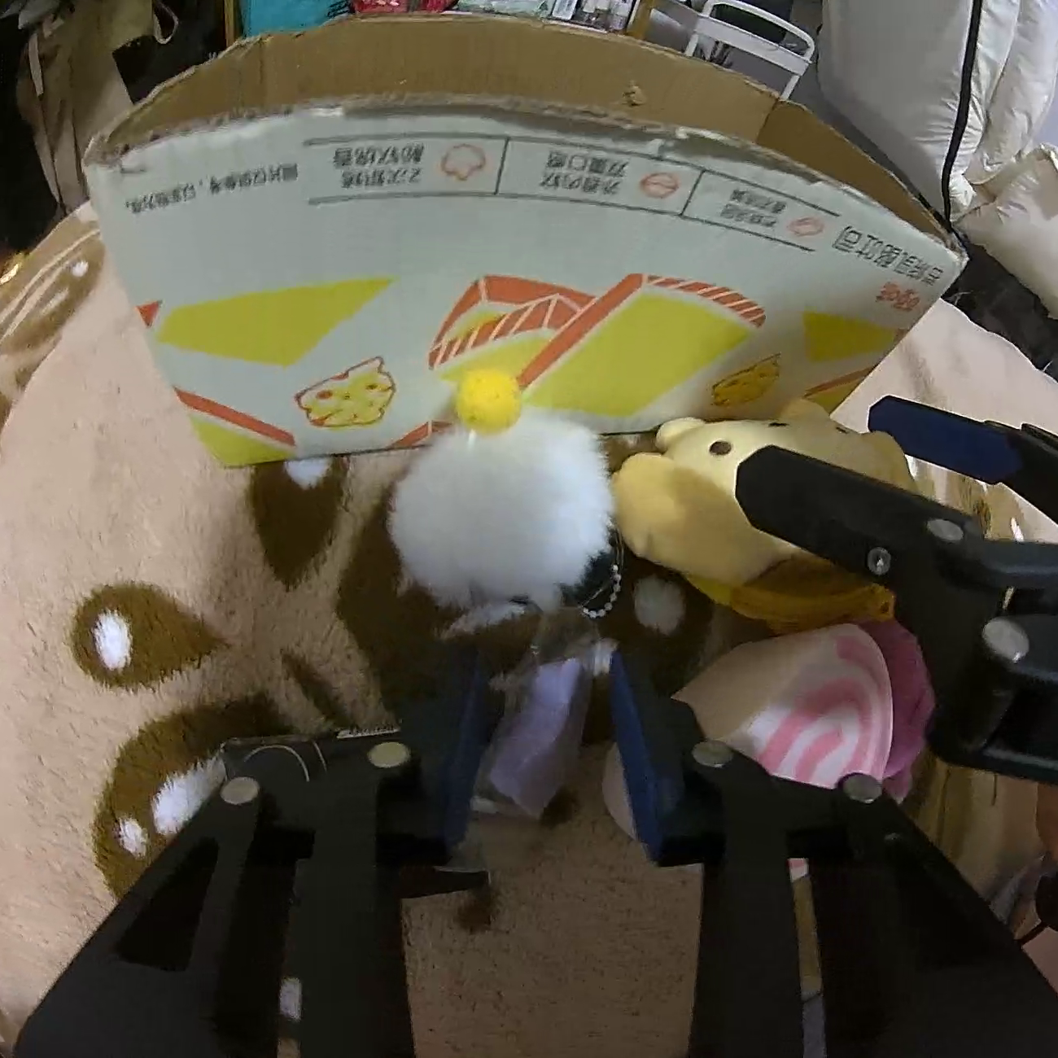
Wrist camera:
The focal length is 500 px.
- Would the white pom-pom toy make it through a 10 cm-wide passage?
- yep
- Does the cardboard box or the yellow bear plush sit farther from the camera? Reply in plain English.
- Between the cardboard box and the yellow bear plush, the object deeper in the scene is the yellow bear plush.
- camera to the beige blanket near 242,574 distance pls
Reply in plain English.
- From the viewpoint of this photo, the beige blanket is 13.1 cm away.
- The white pom-pom toy near 504,512 is how far from the cardboard box near 346,215? Reply in plain English.
- The vector from the cardboard box near 346,215 to the white pom-pom toy near 504,512 has a length of 7.2 cm.
